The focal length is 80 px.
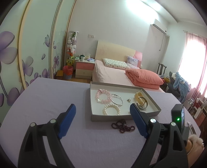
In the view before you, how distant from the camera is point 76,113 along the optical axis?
0.247 meters

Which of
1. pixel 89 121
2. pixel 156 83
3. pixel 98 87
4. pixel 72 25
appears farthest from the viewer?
pixel 72 25

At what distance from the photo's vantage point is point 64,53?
1.817 m

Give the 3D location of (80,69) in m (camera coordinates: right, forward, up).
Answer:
(-0.548, 1.885, 0.361)

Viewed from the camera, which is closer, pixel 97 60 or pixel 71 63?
pixel 71 63

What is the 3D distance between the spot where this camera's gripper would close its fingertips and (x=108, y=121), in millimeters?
143

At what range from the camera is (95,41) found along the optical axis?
1.918m

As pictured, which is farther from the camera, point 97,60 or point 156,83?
point 97,60

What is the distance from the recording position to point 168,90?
1.718m

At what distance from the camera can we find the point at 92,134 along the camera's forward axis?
193mm

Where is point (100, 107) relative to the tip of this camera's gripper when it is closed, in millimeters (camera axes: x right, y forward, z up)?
(-11, 168, -53)

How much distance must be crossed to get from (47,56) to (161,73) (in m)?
3.218

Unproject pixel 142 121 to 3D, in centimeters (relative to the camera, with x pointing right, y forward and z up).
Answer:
(4.4, 7.5, -4.2)

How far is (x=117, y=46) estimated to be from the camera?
203.0 centimetres

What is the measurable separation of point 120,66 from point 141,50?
117.2 cm

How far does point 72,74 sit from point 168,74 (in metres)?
3.213

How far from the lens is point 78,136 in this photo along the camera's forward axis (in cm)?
17.6

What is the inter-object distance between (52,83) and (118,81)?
3.497 feet

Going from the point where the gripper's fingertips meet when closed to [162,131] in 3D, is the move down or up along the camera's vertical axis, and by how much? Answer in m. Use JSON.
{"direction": "down", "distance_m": 0.017}

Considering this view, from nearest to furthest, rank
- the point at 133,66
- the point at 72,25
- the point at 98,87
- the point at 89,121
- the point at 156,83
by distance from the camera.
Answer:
the point at 89,121
the point at 98,87
the point at 156,83
the point at 72,25
the point at 133,66

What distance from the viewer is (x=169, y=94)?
582 millimetres

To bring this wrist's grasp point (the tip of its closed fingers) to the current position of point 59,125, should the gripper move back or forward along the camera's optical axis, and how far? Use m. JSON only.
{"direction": "back", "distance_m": 0.065}

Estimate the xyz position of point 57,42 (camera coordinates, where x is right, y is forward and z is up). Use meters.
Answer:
(-0.932, 1.246, 0.861)

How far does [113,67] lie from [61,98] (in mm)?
1656

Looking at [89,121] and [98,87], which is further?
[98,87]

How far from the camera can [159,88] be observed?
1.428 m

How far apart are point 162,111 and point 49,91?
0.587m
